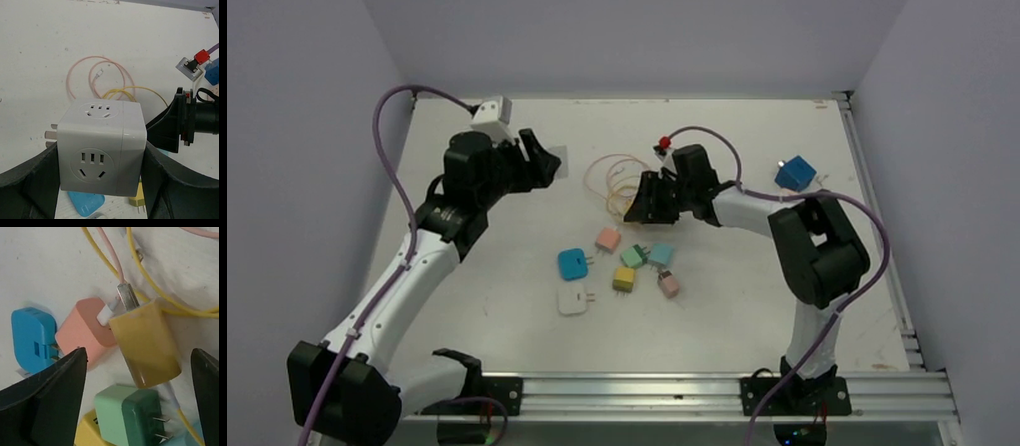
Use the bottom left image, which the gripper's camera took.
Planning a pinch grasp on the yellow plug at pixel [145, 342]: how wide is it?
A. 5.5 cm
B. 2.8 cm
B. 2.8 cm
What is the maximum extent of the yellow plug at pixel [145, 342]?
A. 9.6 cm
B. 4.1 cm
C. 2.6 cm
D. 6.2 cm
B. 4.1 cm
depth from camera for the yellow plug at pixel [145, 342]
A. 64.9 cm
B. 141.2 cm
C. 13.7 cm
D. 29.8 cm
C. 13.7 cm
